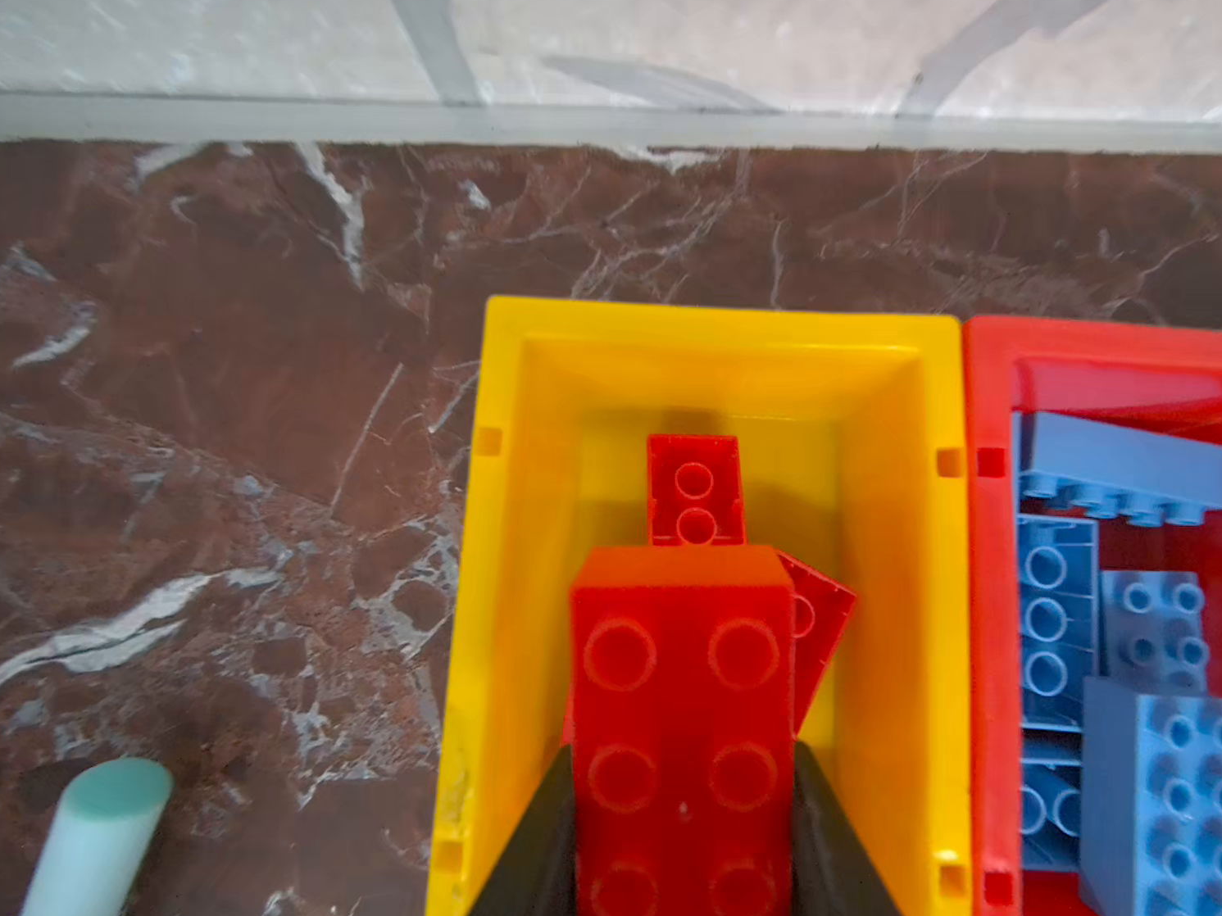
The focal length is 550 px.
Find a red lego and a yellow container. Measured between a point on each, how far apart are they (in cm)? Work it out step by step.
Red lego: at (679, 614), depth ≈ 6.8 cm
Yellow container: at (832, 392), depth ≈ 17.4 cm
Offset in the image plane ≈ 6.1 cm
Depth offset = 17.4 − 6.8 = 10.6 cm
Straight-line distance = √(offset in the image plane² + depth offset²) = √(6.1² + 10.6²) = 12.2 cm
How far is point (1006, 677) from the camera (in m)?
0.127
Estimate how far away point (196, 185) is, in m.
0.226
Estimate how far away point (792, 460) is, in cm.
20.9
